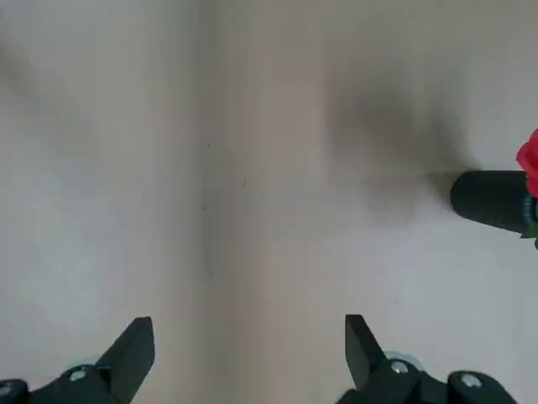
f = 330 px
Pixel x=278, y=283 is 0 inches above the table.
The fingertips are 19 inches off the table.
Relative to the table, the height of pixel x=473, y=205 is 3 inches.
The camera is 25 inches above the table.
